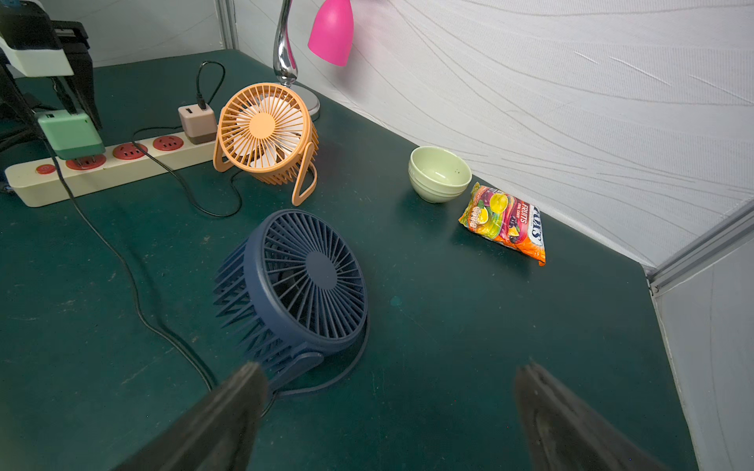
How far ahead of the fingertips is the orange fan at (268, 141), measured along the gripper's pointing direction (millimeters)? A rough figure will do. Use a full sentence.

The remaining forward travel before the fingers are even with the orange fan at (268, 141) is 328 millimeters.

How far must the end effector move forward until its tips are level with the blue desk fan at (289, 282) (millimeters)? A rough figure will do. Use a full sentence.

In the pointing direction, the distance still to close between the jaws and the blue desk fan at (289, 282) is 111 millimeters.

wrist view, how much up or down to line the jaws with the orange fan at (268, 141) (millimeters)? A rough figure will do. Use a full sentence.

In the gripper's frame, the orange fan at (268, 141) sits relative to its pointing line, up or down, at 27 millimeters up.

Measure how far the candy bag at (498, 216) is from the gripper's fingertips. Answer in millimeters. A rough figure will do. Use a full sentence.

Measured from the fingertips, the candy bag at (498, 216) is 422 millimeters away.

For the next grasp on the orange fan at (268, 141), shift left or shift right? Use a full sentence.

The lateral correction needed for the orange fan at (268, 141) is to the left.

